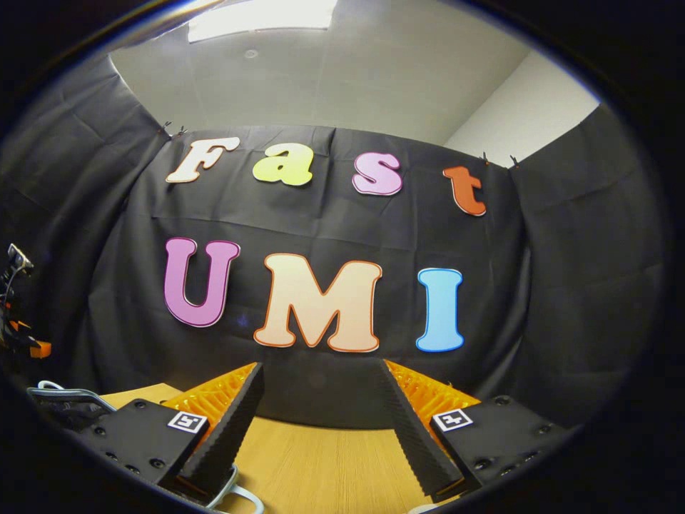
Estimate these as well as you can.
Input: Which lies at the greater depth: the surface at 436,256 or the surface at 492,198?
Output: The surface at 492,198, by depth.
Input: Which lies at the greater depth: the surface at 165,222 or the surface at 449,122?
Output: The surface at 449,122, by depth.
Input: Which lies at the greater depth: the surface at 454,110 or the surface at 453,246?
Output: The surface at 454,110, by depth.
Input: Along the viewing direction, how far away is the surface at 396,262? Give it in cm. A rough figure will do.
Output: Maybe 74 centimeters.
